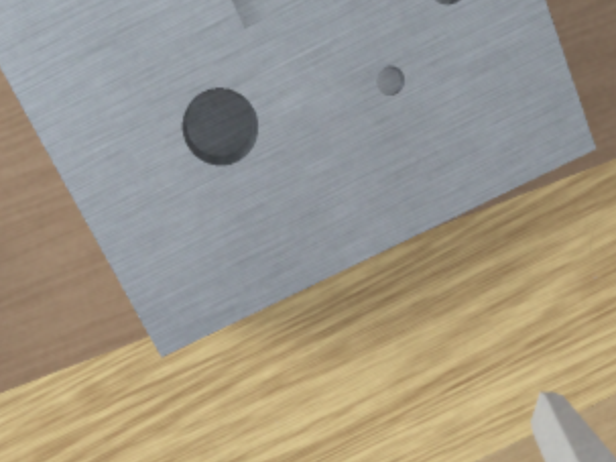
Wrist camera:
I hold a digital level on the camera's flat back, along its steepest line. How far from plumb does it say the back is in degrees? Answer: 77°
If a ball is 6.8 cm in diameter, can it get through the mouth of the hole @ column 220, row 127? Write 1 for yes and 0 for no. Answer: 0
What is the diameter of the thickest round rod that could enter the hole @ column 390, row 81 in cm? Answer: 1.2 cm
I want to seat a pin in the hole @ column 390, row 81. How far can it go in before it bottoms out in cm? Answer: 0.7 cm
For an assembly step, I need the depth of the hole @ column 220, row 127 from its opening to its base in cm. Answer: 5.4 cm
